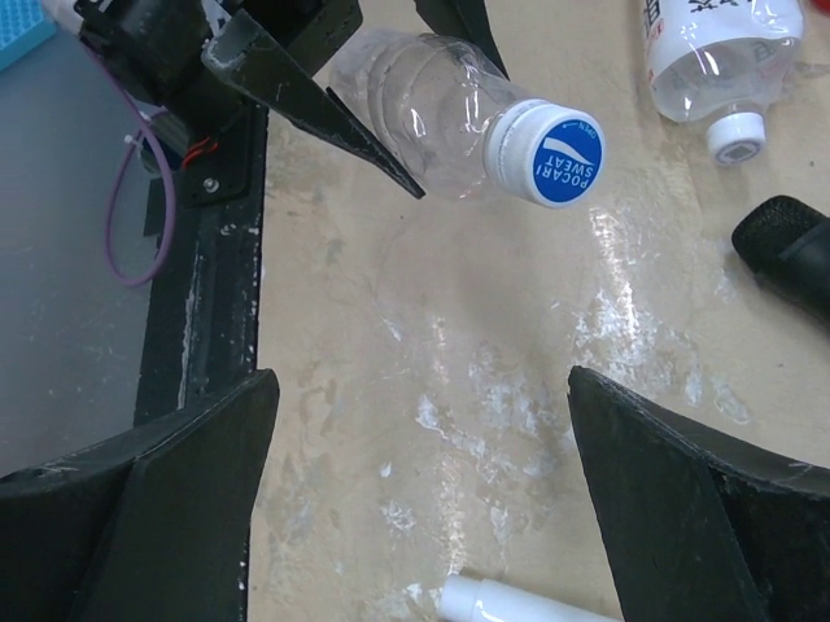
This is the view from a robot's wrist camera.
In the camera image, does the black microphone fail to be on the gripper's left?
Yes.
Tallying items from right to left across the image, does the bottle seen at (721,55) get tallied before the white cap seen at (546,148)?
Yes.
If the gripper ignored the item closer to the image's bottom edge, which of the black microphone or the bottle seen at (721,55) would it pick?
The bottle.
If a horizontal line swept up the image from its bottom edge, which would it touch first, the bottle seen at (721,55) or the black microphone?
The black microphone.
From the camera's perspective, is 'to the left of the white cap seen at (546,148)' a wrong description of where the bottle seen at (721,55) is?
Yes.
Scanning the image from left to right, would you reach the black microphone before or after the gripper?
After.
